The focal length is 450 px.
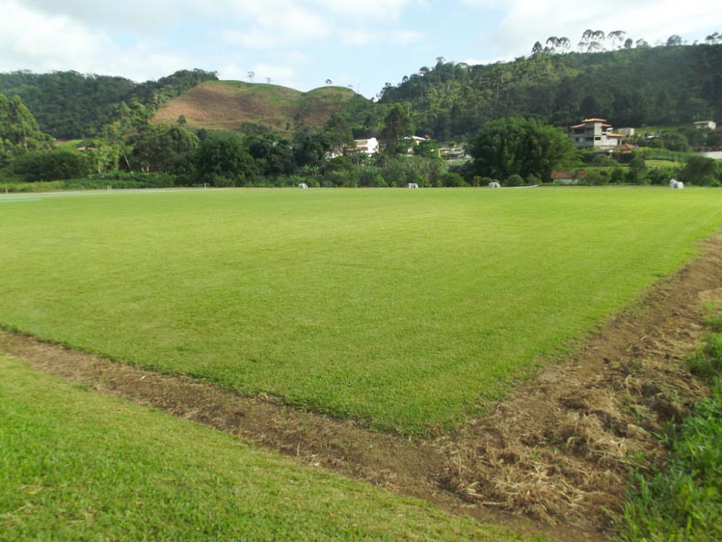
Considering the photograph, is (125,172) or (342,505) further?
(125,172)

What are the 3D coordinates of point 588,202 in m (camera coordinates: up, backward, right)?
(3.42, -22.14, 11.30)

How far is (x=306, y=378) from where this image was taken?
3920 millimetres

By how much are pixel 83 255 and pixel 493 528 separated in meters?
10.1

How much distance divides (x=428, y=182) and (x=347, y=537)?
185 ft

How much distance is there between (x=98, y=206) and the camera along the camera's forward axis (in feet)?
77.2

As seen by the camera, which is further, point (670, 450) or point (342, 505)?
point (670, 450)

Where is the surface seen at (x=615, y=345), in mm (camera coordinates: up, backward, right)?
(-792, -4723, 2697)

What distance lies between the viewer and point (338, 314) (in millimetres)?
5562

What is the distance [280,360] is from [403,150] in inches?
2924

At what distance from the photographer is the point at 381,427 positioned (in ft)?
10.5

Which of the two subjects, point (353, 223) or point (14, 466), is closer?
point (14, 466)

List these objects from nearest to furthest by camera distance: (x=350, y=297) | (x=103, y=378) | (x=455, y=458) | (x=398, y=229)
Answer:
(x=455, y=458)
(x=103, y=378)
(x=350, y=297)
(x=398, y=229)

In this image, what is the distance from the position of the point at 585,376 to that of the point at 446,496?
2147 mm

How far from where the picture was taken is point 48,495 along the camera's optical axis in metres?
2.30

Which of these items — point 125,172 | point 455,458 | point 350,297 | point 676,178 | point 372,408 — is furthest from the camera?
point 125,172

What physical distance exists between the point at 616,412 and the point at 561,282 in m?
3.85

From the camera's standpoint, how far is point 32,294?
663 cm

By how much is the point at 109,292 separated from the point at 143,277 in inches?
37.3

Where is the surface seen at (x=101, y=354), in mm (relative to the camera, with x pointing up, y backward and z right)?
(-844, -4508, -2623)

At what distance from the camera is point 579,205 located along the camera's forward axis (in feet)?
65.6

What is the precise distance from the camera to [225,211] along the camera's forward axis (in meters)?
19.8

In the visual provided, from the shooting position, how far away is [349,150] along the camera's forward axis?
3017 inches
